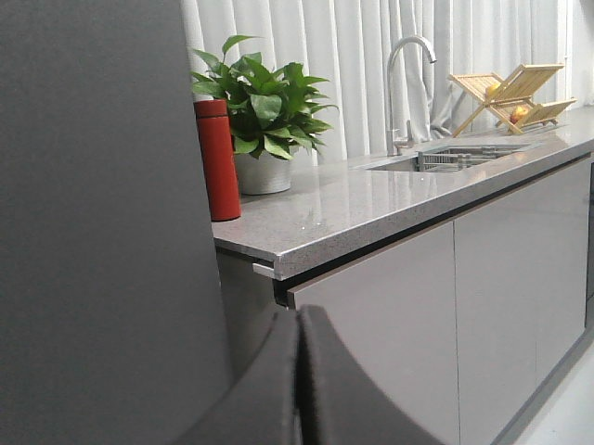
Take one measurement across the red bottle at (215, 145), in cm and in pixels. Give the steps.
True size ≈ 23.8 cm
Endpoints: (209, 100), (227, 219)
Apparent size = √((227 - 209)² + (219 - 100)²) = 120 px
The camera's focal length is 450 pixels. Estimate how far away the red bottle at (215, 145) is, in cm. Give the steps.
Distance = focal length × true size / apparent size = 450 × 23.8 / 120 = 89.2 cm
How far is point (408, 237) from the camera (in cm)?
91.2
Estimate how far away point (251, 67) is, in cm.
113.4
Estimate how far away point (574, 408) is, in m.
1.66
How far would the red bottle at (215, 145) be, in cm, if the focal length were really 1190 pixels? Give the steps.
Distance = focal length × true size / apparent size = 1190 × 23.8 / 120 = 236.0 cm
